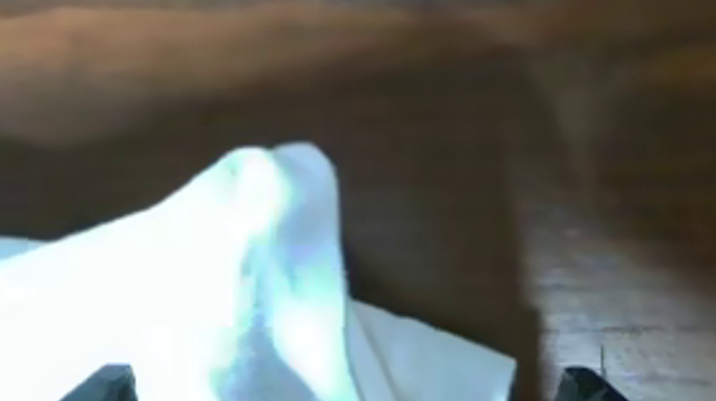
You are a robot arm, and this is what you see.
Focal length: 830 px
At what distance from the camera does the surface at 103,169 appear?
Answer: ~162 millimetres
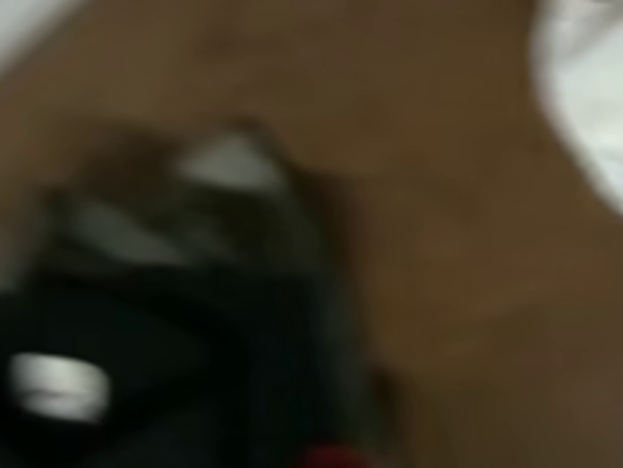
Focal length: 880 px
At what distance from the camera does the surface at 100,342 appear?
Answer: ~400 millimetres
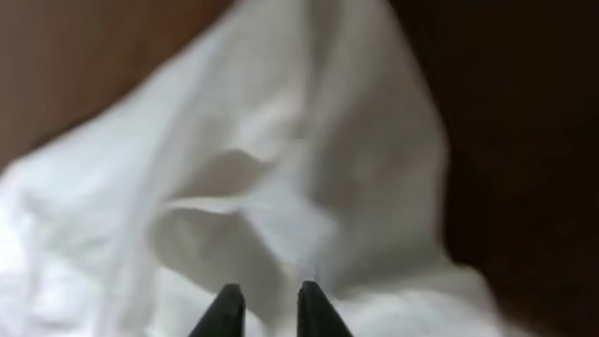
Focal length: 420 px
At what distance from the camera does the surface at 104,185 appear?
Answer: ~180 millimetres
